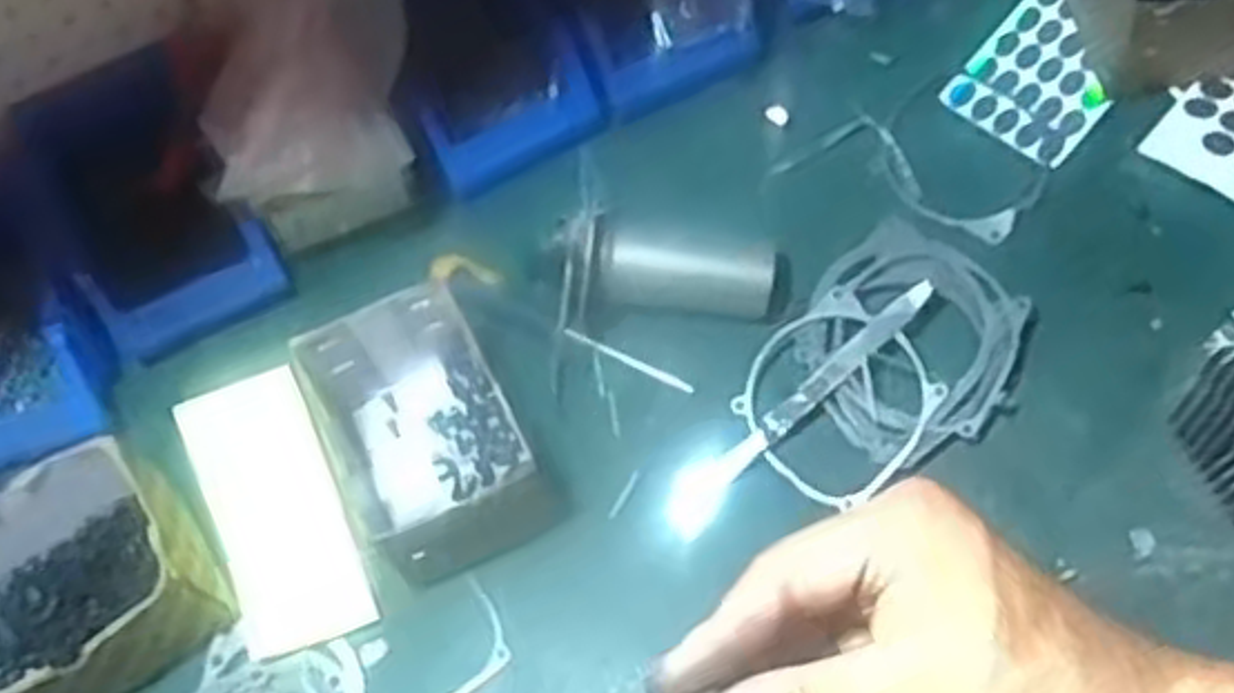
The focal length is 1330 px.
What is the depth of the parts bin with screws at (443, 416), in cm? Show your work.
Opposite edges: (361, 307), (487, 560)
True size ≈ 17.4 cm
Size in pixels = √((487 − 361)² + (560 − 307)²) = 283 px
Distance from the camera = focal length × true size ÷ size in pixels = 1330 × 17.4 ÷ 283 = 81.8 cm
